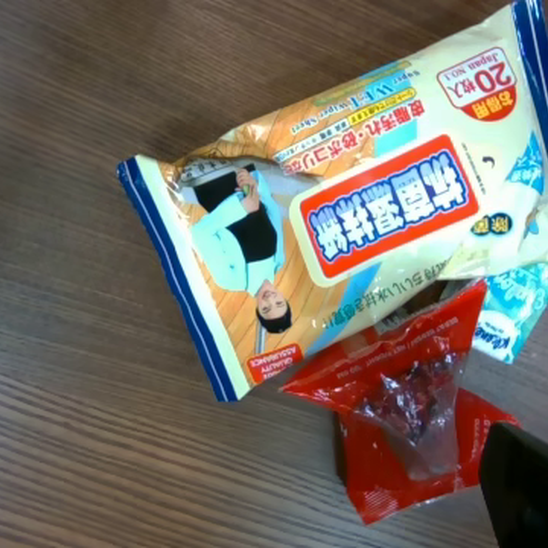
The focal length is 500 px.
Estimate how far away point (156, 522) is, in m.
0.31
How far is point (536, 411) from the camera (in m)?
0.33
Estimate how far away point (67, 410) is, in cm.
28.2
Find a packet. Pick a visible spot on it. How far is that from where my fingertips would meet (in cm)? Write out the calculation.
Where the fingertips would meet: pixel (230, 450), depth ≈ 9.5 cm
Packet: pixel (331, 207), depth ≈ 24.6 cm
Ahead = object depth − fingertip depth = 24.6 − 9.5 = 15.1 cm
Right of the fingertips ≈ 4.9 cm
Down from the fingertips ≈ -6.7 cm
Distance = √(ahead² + right² + down²) = √(15.1² + 4.9² + (-6.7)²) = 17.2 cm
